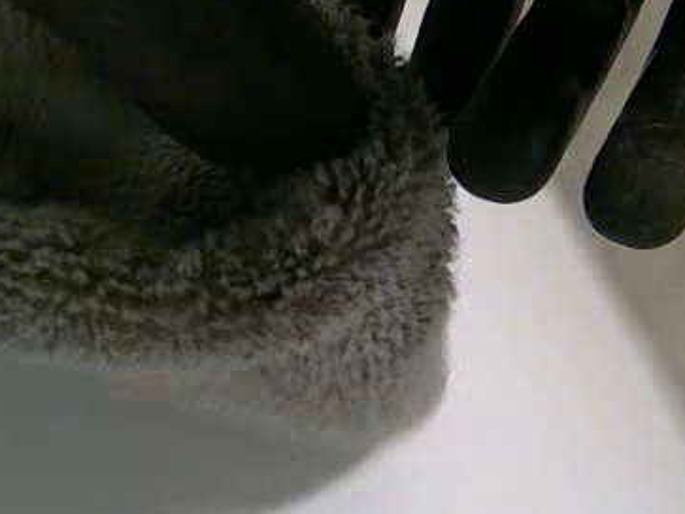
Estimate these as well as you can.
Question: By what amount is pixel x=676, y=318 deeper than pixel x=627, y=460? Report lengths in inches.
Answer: 4.4

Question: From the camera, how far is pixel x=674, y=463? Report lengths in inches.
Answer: 20.7

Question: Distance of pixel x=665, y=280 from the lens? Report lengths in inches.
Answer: 22.9

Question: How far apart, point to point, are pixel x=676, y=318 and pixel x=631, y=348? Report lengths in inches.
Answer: 1.8

